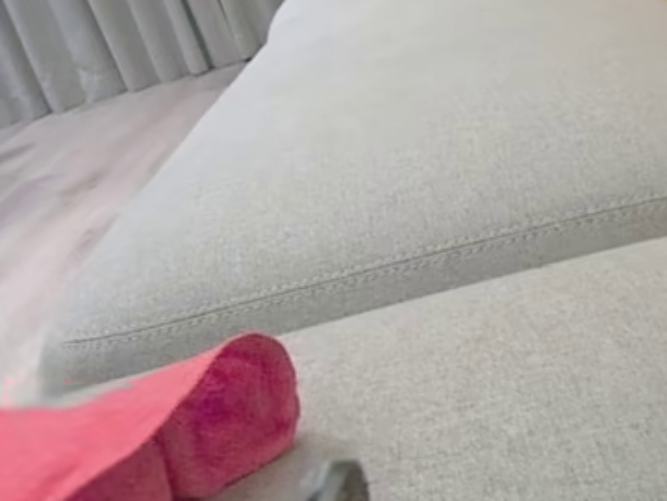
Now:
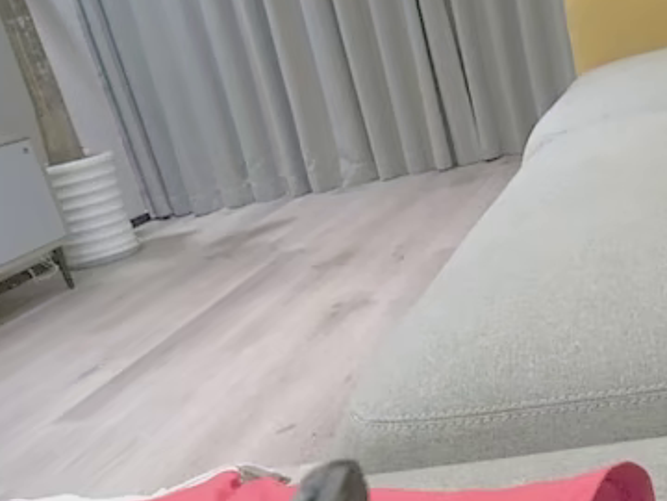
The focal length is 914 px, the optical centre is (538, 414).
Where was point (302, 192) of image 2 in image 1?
[41, 113]
